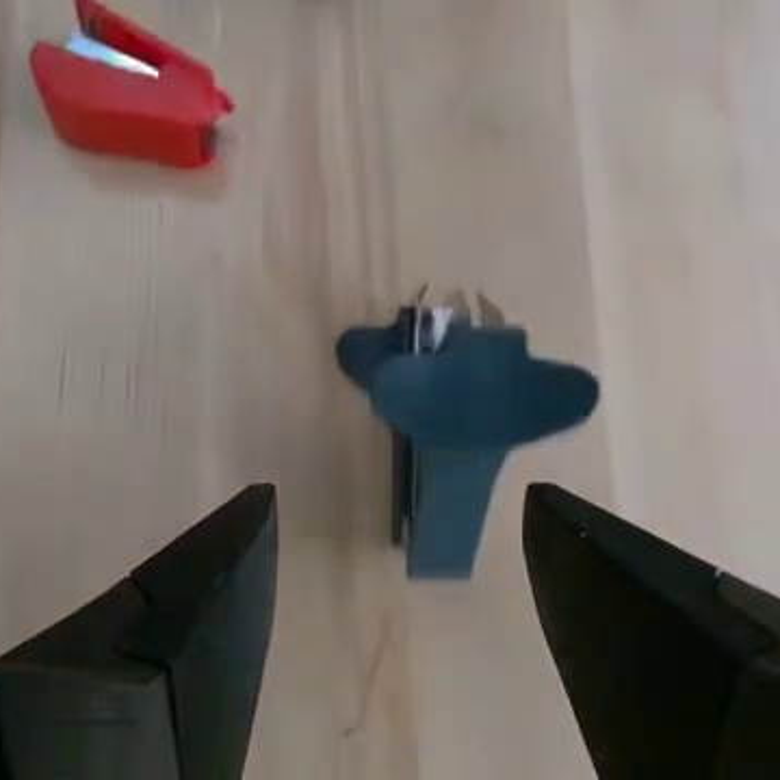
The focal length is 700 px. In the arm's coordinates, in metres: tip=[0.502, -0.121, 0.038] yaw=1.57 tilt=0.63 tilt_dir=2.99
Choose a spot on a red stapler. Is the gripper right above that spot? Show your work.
Red stapler: at (137, 100)
Where the gripper would land: (374, 525)
Offset right in the picture: about -0.051 m
Offset up in the picture: about 0.084 m
Picture right, in the arm's axes = (cos(yaw), sin(yaw)) = (cos(1.57), sin(1.57)) = (0.001, 1.000)
Picture up, in the arm's axes = (-sin(yaw), cos(yaw)) = (-1.000, 0.001)
Move = offset right * picture right + offset up * picture up = -0.051 * (0.001, 1.000) + 0.084 * (-1.000, 0.001) = (-0.084, -0.051) m
Target = tip + move = (0.502, -0.121) + (-0.084, -0.051) = (0.418, -0.172) m
Distance to move = sqrt((-0.084)^2 + (-0.051)^2) = 0.098 m
Lined up (within 0.02 m)? 0.098 >= 0.02, so no
